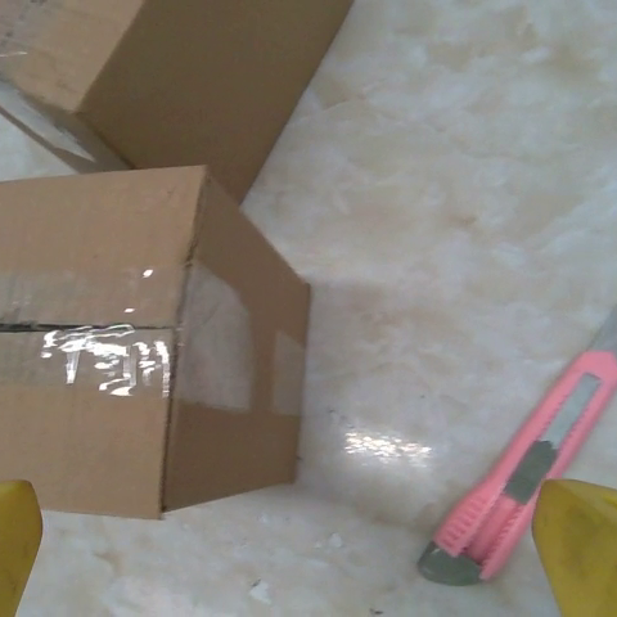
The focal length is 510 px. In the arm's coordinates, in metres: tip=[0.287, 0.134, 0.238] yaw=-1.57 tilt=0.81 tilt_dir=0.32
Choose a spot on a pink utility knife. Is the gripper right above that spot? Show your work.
Pink utility knife: at (471, 546)
Spot straight below the gripper: (404, 481)
Error right in the picture ≈ 0.034 m
Error up in the picture ≈ -0.034 m
Picture right, in the arm's axes = (cos(yaw), sin(yaw)) = (cos(-1.57), sin(-1.57)) = (0.001, -1.000)
Picture up, in the arm's axes = (-sin(yaw), cos(yaw)) = (1.000, 0.001)
Move = error right * picture right + error up * picture up = 0.034 * (0.001, -1.000) + (-0.034) * (1.000, 0.001) = (-0.034, -0.034) m
Goal = tip + move = (0.287, 0.134) + (-0.034, -0.034) = (0.253, 0.100) m
Length of the move = sqrt((-0.034)^2 + (-0.034)^2) = 0.048 m
Lined up (within 0.02 m)? 0.048 >= 0.02, so no
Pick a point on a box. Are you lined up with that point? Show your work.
Box: at (88, 337)
Spot straight below the gripper: (404, 481)
Error right in the picture ≈ -0.100 m
Error up in the picture ≈ 0.056 m
Picture right, in the arm's axes = (cos(yaw), sin(yaw)) = (cos(-1.57), sin(-1.57)) = (0.001, -1.000)
Picture up, in the arm's axes = (-sin(yaw), cos(yaw)) = (1.000, 0.001)
Move = error right * picture right + error up * picture up = -0.100 * (0.001, -1.000) + 0.056 * (1.000, 0.001) = (0.056, 0.100) m
Goal = tip + move = (0.287, 0.134) + (0.056, 0.100) = (0.343, 0.234) m
Length of the move = sqrt(0.056^2 + 0.100^2) = 0.115 m
Lined up (within 0.02 m)? 0.115 >= 0.02, so no
